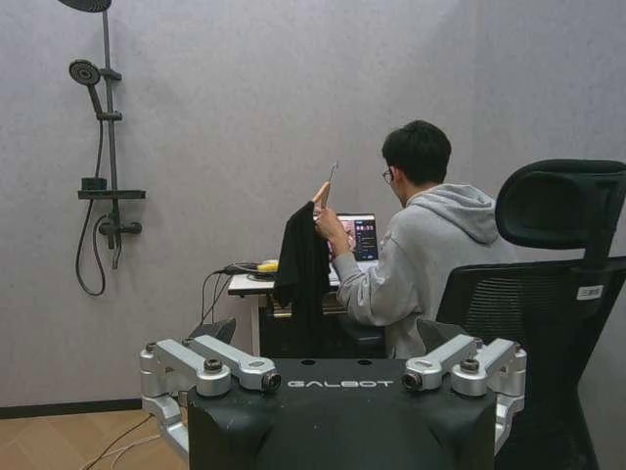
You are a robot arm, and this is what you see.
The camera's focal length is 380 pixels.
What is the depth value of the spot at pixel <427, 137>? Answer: approx. 107.9 centimetres
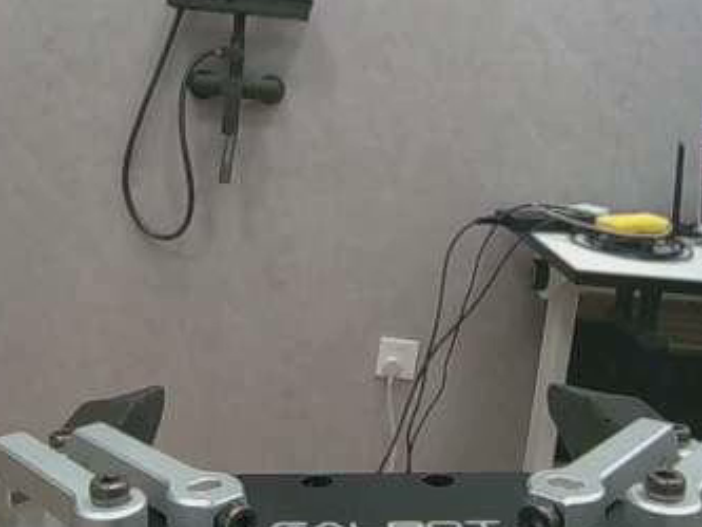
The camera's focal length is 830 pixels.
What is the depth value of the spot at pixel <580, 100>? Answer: approx. 171.2 centimetres
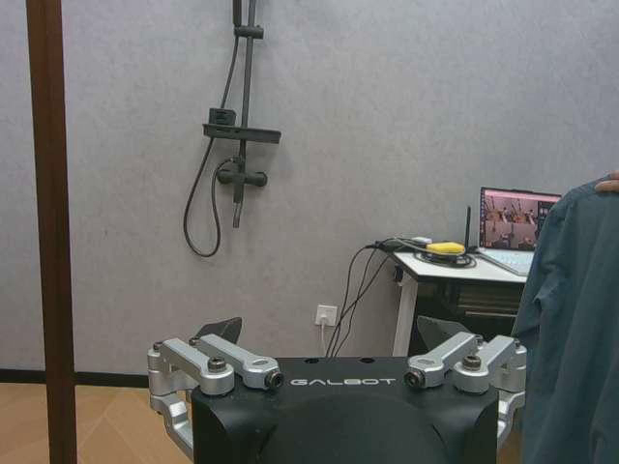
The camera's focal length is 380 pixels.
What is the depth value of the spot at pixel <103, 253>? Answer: approx. 152.9 centimetres
